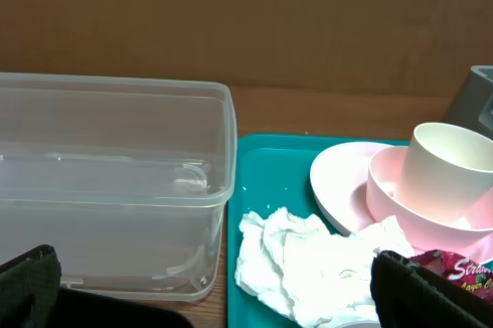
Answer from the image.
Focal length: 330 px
How far should you strafe to line up with the teal tray at (275, 156)?
right by 2.9 inches
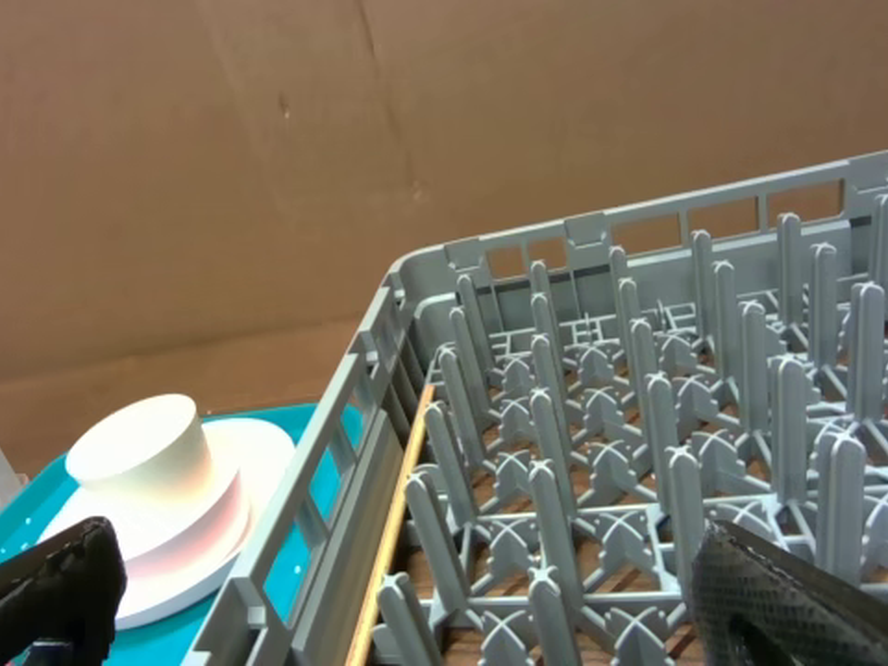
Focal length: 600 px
How far should you strafe to line up with the dish rack at (746, 378)?
right by 7.2 inches
